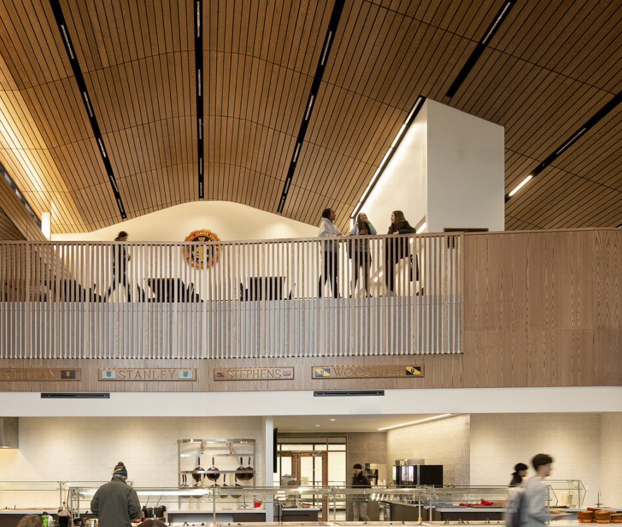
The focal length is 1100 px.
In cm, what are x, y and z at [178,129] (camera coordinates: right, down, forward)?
(-259, -261, 2136)

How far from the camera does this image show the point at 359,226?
15160 millimetres

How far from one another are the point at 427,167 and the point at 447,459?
4169 millimetres

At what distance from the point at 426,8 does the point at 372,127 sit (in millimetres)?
4851

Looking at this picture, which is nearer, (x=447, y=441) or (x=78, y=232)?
(x=447, y=441)

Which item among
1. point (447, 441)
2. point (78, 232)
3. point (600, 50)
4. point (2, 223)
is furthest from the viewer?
point (78, 232)

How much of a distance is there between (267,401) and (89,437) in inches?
148

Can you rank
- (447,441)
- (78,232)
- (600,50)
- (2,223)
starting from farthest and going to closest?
(78,232) > (2,223) > (447,441) > (600,50)

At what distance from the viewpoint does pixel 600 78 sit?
13.9m

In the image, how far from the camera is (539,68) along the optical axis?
46.0ft

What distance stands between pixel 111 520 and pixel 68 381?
321cm

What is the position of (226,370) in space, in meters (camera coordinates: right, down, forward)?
(-1.10, 1.39, 14.44)

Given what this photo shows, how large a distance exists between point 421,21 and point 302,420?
624 cm

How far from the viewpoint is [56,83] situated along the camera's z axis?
1711cm

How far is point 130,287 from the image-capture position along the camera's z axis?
580 inches

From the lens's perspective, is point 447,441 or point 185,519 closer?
point 185,519

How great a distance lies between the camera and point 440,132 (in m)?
15.9

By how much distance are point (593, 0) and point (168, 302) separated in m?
6.51

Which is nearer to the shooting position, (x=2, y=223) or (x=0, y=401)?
(x=0, y=401)

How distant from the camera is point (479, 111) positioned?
15862mm

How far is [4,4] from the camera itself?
13.9m

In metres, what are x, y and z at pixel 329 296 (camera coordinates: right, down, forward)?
(0.23, 0.42, 14.35)

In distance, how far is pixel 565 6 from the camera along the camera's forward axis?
40.4 ft
